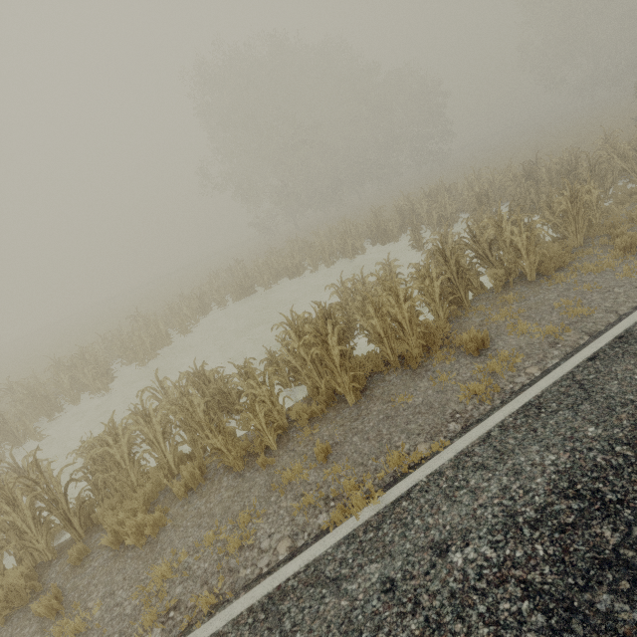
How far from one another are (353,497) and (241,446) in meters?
2.39

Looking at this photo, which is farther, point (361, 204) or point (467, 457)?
point (361, 204)

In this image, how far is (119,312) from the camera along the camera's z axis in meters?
30.9

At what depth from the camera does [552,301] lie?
22.5 feet

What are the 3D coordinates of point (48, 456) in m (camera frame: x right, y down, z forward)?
(-9.10, 4.64, 10.73)

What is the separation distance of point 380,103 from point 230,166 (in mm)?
16498

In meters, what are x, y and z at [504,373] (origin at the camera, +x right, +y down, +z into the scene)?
(3.21, 0.95, 5.50)

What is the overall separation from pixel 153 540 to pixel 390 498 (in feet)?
12.9

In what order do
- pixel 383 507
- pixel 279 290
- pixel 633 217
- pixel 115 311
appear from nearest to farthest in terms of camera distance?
pixel 383 507
pixel 633 217
pixel 279 290
pixel 115 311

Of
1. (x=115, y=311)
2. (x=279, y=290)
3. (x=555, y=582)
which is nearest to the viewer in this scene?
(x=555, y=582)

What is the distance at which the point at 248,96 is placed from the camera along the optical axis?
27.9 meters

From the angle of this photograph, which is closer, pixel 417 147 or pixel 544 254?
pixel 544 254

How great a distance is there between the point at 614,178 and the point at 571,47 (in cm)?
3423

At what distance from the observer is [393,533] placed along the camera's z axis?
367 centimetres

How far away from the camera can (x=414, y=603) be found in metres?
3.01

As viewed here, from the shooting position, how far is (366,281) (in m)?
10.4

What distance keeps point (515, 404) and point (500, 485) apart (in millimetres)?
1408

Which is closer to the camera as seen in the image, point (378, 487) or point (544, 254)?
point (378, 487)

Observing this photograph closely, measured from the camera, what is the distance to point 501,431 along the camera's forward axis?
4.34 meters

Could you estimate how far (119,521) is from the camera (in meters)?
5.41

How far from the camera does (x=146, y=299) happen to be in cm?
3225
